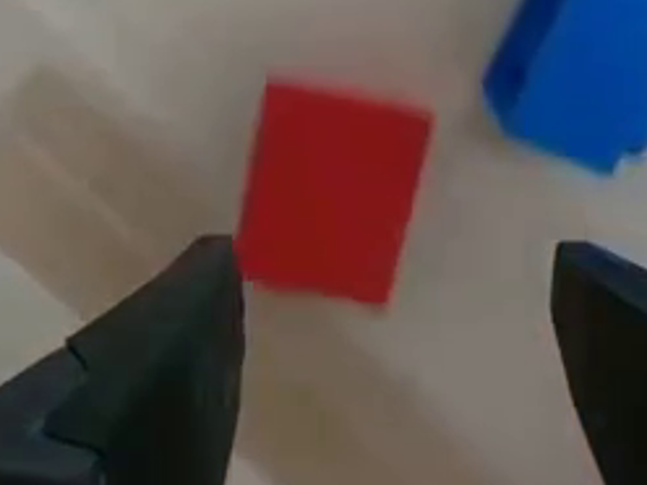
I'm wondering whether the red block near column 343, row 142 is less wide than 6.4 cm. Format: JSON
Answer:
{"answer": true}
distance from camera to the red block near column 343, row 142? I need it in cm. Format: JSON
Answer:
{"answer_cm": 15.0}
